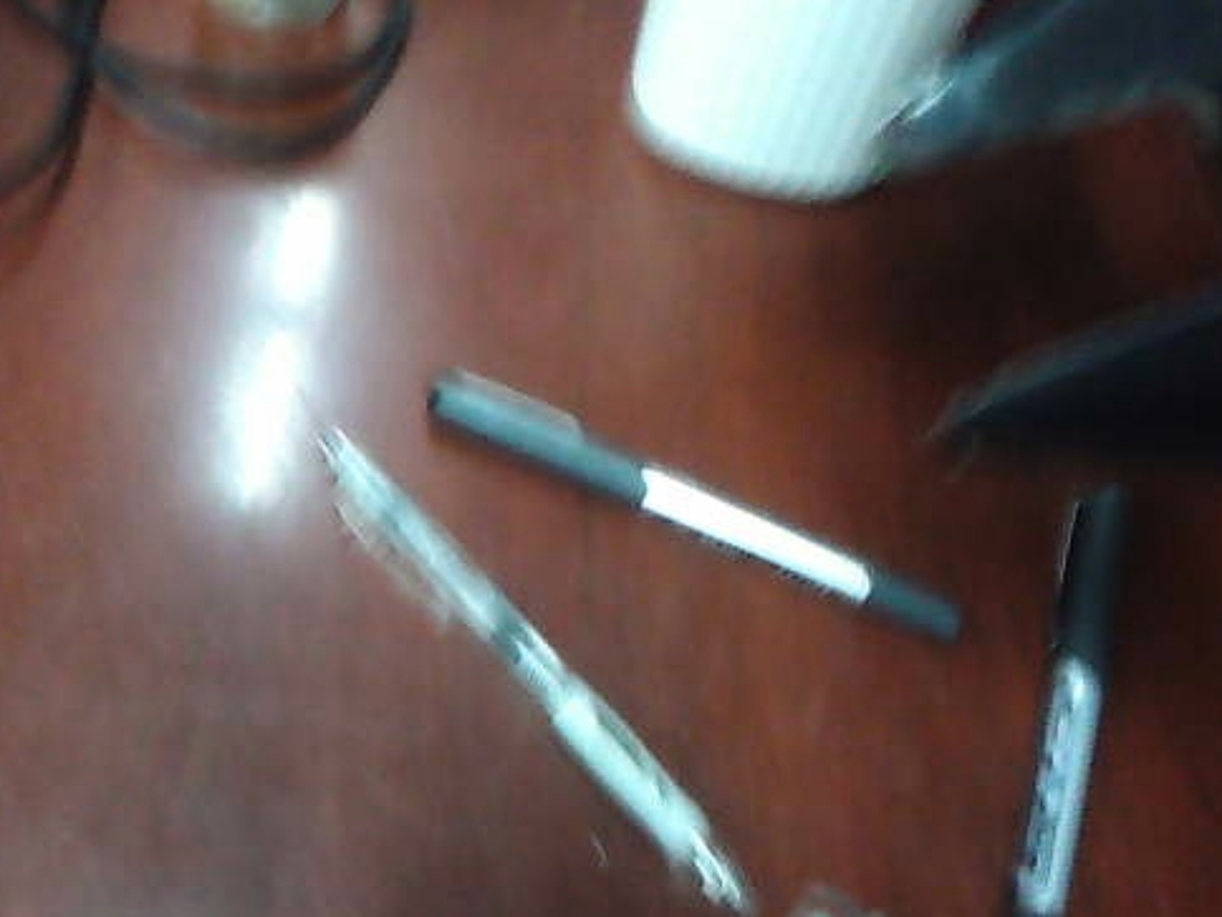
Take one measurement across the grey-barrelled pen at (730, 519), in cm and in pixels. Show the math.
True size ≈ 13.8 cm
Edge pixels: (435, 386), (960, 623)
Size in pixels = sqrt((960 - 435)^2 + (623 - 386)^2) = 576 px
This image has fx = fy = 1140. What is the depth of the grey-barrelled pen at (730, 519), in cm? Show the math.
Distance = focal length * true size / size in pixels = 1140 * 13.8 / 576 = 27.3 cm
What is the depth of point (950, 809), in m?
0.249
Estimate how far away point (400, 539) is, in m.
0.274
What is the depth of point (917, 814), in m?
0.247
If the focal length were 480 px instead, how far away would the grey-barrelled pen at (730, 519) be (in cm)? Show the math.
Distance = focal length * true size / size in pixels = 480 * 13.8 / 576 = 11.5 cm
